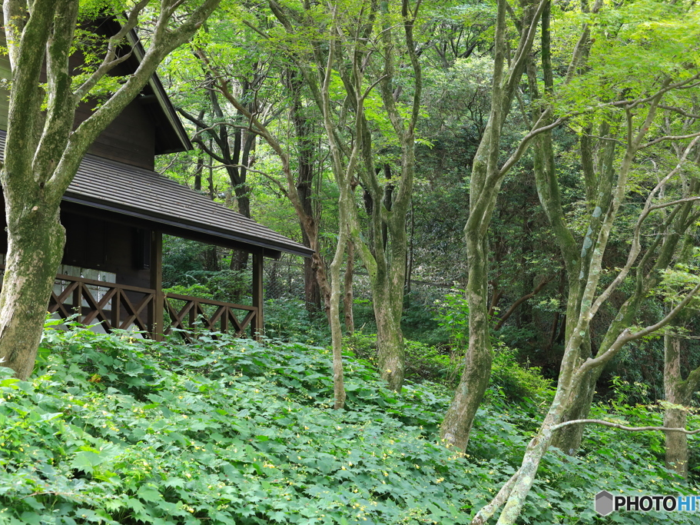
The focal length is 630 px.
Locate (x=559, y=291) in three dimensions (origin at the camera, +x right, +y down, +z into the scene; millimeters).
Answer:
(6574, 916, 19858)

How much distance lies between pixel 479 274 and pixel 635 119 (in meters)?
3.51

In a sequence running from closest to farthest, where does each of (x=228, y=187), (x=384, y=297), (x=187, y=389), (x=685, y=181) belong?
(x=187, y=389) < (x=384, y=297) < (x=685, y=181) < (x=228, y=187)

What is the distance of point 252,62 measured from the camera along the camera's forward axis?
15.8m

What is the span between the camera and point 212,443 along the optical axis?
5.91m

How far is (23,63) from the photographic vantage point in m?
5.93

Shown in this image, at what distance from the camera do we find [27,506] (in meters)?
4.04

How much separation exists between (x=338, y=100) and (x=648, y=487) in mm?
11730

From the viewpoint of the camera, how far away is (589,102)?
8.13 meters

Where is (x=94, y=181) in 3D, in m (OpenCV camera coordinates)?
(-4.46, -1.41, 10.85)

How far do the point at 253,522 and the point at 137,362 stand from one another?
2.82m

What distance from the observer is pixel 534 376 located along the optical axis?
14.9 m

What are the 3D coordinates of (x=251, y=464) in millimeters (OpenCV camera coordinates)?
(-915, 1879, 5821)

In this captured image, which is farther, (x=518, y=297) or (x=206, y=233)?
(x=518, y=297)

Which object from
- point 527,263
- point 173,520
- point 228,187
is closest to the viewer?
point 173,520

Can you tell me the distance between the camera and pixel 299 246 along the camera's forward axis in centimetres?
1366

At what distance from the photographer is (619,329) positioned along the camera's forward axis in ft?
36.4

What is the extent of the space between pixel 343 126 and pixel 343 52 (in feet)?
5.37

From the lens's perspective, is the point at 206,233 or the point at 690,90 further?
the point at 206,233

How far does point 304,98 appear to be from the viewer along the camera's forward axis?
18412mm

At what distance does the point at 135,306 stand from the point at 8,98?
15.4ft

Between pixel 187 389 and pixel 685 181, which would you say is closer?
pixel 187 389

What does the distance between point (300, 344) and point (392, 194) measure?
1063 centimetres
